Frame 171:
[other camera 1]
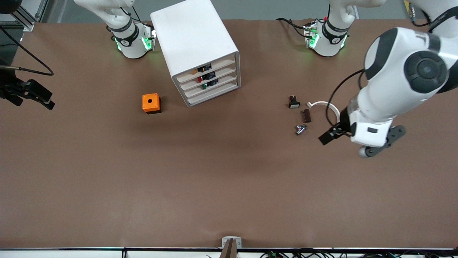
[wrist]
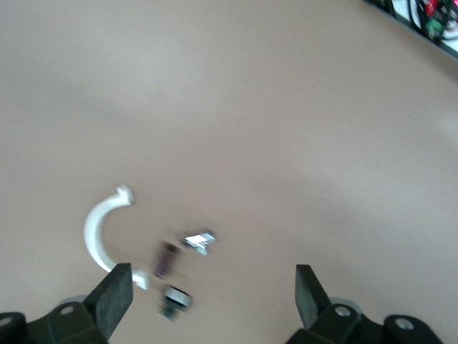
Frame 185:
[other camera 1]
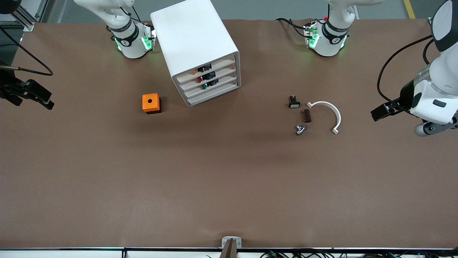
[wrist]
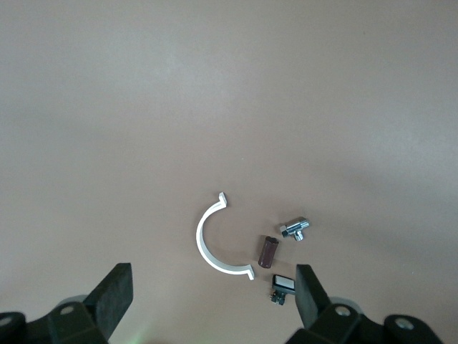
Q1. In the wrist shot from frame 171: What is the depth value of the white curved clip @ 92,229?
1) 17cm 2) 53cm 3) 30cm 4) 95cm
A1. 2

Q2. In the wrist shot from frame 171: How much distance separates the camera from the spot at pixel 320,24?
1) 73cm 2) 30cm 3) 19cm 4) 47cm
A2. 4

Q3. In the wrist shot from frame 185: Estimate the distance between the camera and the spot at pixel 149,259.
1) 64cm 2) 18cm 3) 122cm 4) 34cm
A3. 1

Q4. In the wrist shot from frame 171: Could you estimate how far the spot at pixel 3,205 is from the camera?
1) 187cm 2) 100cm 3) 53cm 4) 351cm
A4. 3

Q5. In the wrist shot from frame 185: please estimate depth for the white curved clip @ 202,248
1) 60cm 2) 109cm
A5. 1

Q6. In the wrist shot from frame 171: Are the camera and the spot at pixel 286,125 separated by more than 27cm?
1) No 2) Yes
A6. 2

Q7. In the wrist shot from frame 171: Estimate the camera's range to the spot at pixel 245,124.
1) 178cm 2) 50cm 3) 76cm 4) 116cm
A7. 2

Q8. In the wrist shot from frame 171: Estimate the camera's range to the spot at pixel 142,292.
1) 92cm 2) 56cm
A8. 2

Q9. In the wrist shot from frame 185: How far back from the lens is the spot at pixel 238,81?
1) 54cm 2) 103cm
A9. 1

